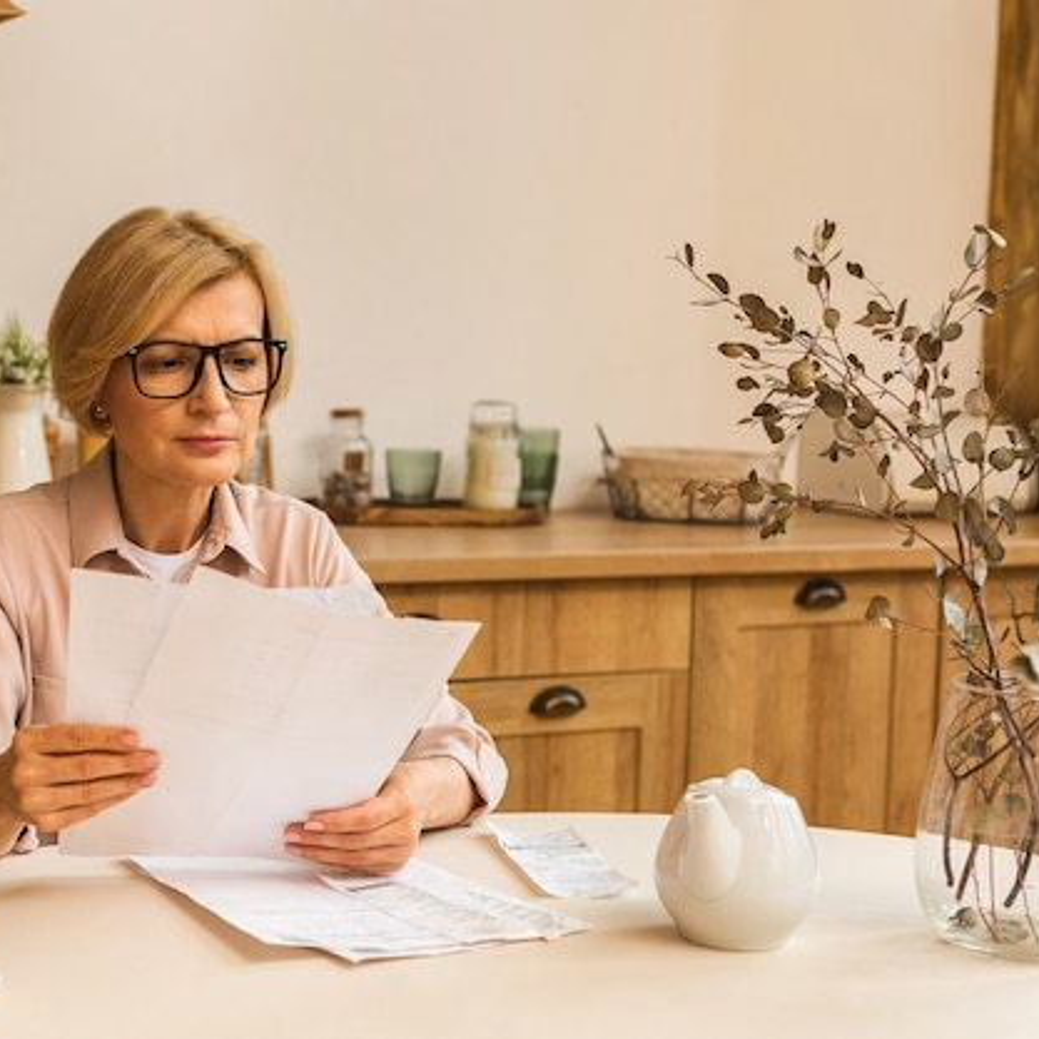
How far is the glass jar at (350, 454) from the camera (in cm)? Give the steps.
Edge pixels: (347, 407), (346, 511)
Real span ≈ 17.1 cm
Span in pixels = √((347 − 346)² + (511 − 407)²) = 104 px
Focal length ≈ 2020 px
Distance from the camera = focal length × real span ÷ span in pixels = 2020 × 17.1 ÷ 104 = 332.1 cm
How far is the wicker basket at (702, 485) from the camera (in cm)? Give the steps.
Edge pixels: (603, 473), (778, 478)
Real span ≈ 29.3 cm
Span in pixels = √((778 − 603)² + (478 − 473)²) = 175 px
Distance from the camera = focal length × real span ÷ span in pixels = 2020 × 29.3 ÷ 175 = 338.2 cm
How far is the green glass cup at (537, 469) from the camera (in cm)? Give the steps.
Edge pixels: (539, 427), (539, 510)
Real span ≈ 14.0 cm
Span in pixels = 510 − 427 = 83 px
Distance from the camera = focal length × real span ÷ span in pixels = 2020 × 14.0 ÷ 83 = 340.7 cm
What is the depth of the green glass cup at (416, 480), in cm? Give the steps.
Edge pixels: (413, 448), (413, 506)
Real span ≈ 9.5 cm
Span in pixels = 506 − 448 = 58 px
Distance from the camera = focal length × real span ÷ span in pixels = 2020 × 9.5 ÷ 58 = 330.9 cm
